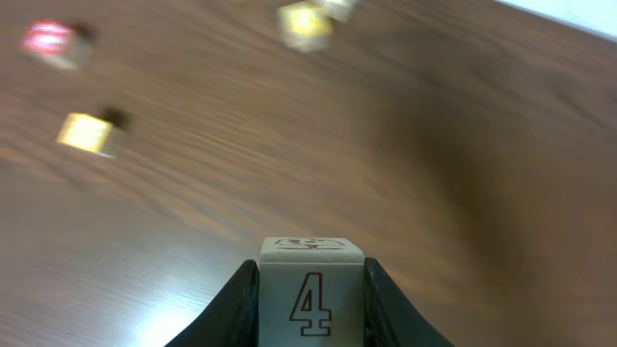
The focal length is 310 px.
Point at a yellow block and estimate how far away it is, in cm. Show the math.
Position in the image: (84, 133)
Opposite edges: (79, 148), (91, 116)
Span in the image = √((91 - 79)² + (148 - 116)²) = 34 px
Physical span ≈ 3.1 cm
Distance from the camera = focal length · physical span / span in the image = 310 · 3.1 / 34 = 28.3 cm
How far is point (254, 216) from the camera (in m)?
0.320
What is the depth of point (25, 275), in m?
0.297
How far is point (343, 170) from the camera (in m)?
0.333
